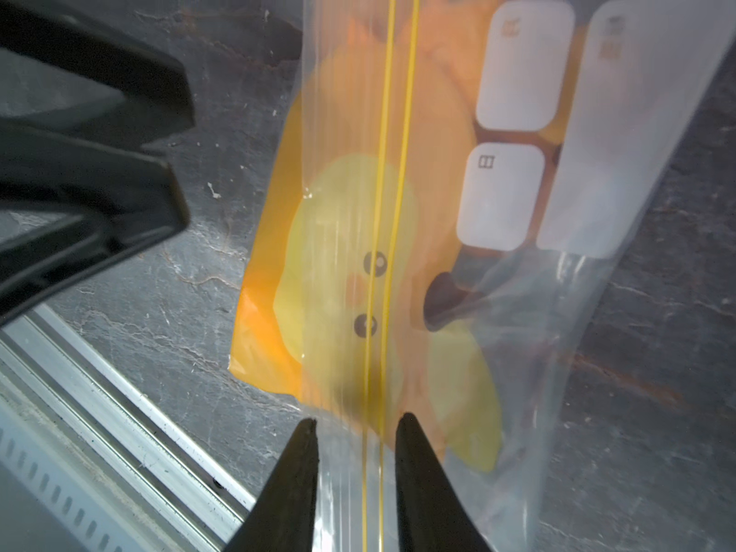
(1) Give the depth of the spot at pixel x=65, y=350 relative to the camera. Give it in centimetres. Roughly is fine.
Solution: 18
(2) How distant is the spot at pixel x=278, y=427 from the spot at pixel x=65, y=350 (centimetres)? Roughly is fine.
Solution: 14
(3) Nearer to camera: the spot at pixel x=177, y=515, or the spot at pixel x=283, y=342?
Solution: spot at pixel x=283, y=342
